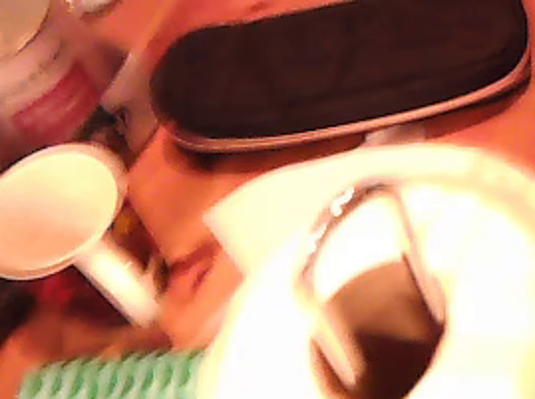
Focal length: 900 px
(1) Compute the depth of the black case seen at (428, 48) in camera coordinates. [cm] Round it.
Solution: The black case seen at (428, 48) is at a depth of 54 cm.
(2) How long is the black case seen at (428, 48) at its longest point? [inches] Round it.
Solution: Measured along its longest side, the black case seen at (428, 48) is about 9 in.
